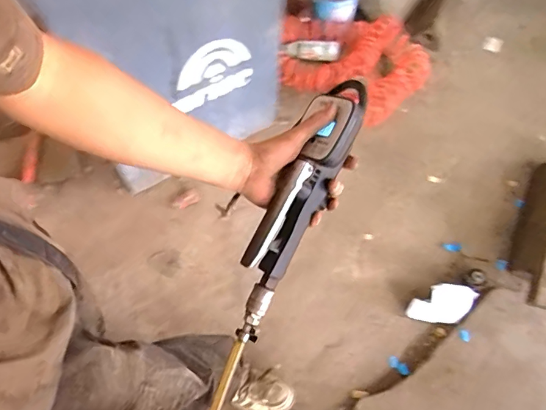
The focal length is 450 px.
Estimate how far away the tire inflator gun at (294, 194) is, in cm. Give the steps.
Opposite edges: (352, 79), (239, 340)
Real size ≈ 34.6 cm
Apparent size = √((352 − 239)² + (340 − 79)²) = 284 px
Depth = focal length × real size / apparent size = 450 × 34.6 / 284 = 54.8 cm
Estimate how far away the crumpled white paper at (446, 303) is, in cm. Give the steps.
Opposite edges: (410, 302), (472, 307)
Real size ≈ 18.4 cm
Apparent size = √((472 − 410)² + (307 − 302)²) = 62 px
Depth = focal length × real size / apparent size = 450 × 18.4 / 62 = 133.5 cm
